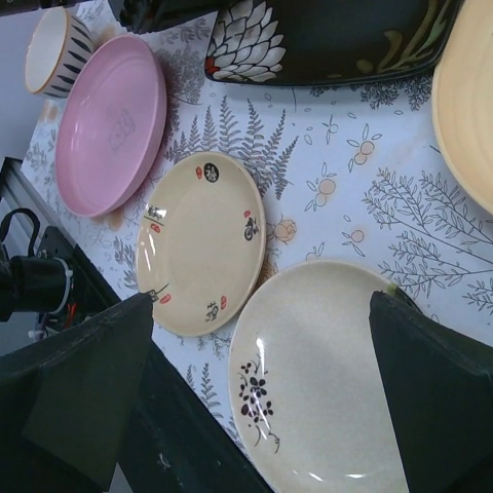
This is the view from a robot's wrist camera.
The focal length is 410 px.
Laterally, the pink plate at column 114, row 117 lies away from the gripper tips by 17 cm to the left.
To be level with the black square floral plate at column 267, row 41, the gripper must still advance 23 cm.
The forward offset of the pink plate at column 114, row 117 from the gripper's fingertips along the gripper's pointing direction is 33 cm.
